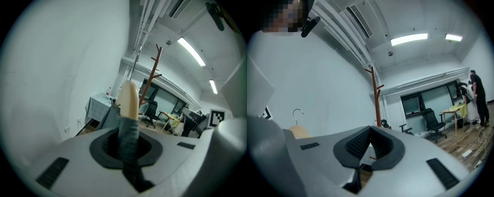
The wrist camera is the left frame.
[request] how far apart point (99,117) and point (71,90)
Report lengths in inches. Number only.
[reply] 24.5
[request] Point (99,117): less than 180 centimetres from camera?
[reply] Yes
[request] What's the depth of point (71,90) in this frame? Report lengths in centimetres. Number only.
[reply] 43.8
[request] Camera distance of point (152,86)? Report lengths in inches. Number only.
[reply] 94.0
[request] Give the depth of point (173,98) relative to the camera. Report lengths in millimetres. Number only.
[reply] 2493
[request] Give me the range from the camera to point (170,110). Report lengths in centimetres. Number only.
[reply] 263.7
